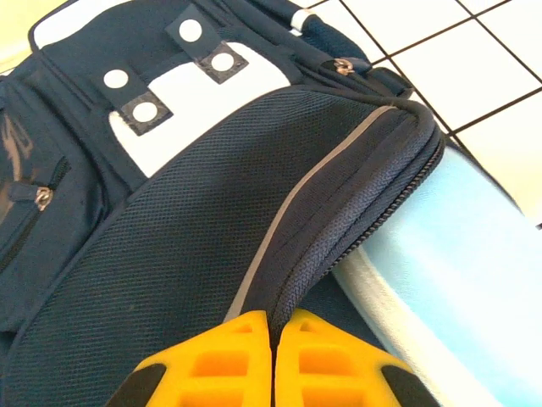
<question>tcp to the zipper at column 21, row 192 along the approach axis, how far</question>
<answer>About 14.4 centimeters</answer>
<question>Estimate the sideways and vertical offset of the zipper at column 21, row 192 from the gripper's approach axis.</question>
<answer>17.7 centimeters to the left and 2.4 centimeters down</answer>
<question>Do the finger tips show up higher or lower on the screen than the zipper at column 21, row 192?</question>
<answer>Lower</answer>
